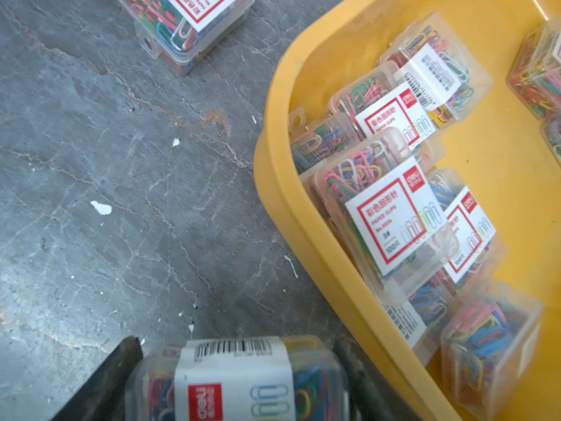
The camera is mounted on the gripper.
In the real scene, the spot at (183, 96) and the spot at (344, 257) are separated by thirteen centimetres, point to point.
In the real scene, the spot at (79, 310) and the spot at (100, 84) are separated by twelve centimetres, point to point.
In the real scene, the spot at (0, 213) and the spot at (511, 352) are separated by twenty-seven centimetres, point to point.
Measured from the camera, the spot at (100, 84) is thirteen centimetres away.
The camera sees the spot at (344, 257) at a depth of ten centimetres.
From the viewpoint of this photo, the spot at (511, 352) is sixteen centimetres away.
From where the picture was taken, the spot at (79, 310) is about twelve centimetres away.
